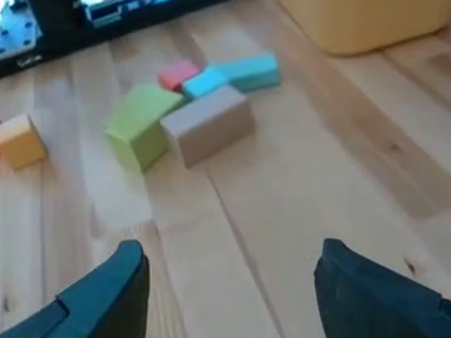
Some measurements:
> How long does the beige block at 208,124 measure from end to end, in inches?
About 2.5 inches.
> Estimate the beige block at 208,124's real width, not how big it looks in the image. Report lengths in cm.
About 3.8 centimeters.
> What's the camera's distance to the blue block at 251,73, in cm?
About 37.2 centimeters.
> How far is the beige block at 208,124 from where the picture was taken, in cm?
About 31.5 centimeters.
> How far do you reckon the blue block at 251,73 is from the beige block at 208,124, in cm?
About 8.5 centimeters.
